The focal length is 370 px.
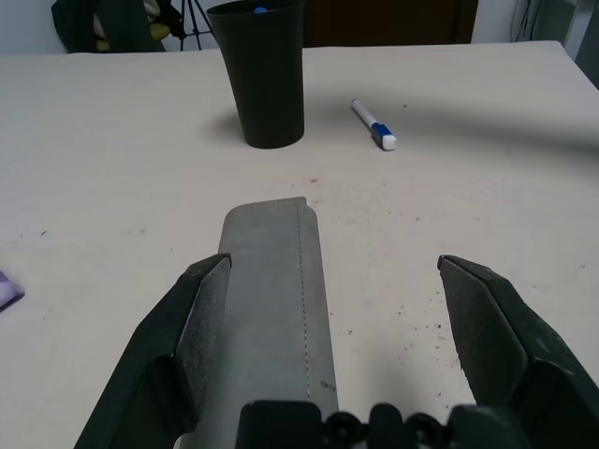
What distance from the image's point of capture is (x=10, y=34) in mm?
1269

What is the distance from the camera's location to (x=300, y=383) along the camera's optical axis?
13.7cm

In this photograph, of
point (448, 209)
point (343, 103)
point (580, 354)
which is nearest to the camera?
point (580, 354)

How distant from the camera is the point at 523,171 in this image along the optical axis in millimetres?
276

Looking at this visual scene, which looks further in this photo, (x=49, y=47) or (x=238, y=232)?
(x=49, y=47)

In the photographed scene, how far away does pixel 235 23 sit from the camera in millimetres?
269

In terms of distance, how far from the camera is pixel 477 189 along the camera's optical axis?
26.5 cm

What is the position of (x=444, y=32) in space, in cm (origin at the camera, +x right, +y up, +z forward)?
(69.8, 96.9, 180.9)

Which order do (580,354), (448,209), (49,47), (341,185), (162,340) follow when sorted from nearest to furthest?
(162,340) → (580,354) → (448,209) → (341,185) → (49,47)

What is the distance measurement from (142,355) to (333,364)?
99 millimetres

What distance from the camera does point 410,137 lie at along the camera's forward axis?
33.7cm

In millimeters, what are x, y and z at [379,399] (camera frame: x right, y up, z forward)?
(32, -74, 156)

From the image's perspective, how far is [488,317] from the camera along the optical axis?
90 mm

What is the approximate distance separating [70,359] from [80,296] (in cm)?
4.6

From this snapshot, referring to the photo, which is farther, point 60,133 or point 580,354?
point 60,133

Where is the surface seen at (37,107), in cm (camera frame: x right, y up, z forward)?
(-38.4, 17.3, 52.0)

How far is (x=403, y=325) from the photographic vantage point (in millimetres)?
183

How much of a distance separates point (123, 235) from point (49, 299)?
0.063m

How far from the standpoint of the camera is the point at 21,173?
358mm

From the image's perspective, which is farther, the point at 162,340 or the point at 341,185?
the point at 341,185

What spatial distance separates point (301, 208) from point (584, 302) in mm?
154

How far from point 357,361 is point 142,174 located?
0.261 metres

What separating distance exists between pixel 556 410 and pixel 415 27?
6.738 feet
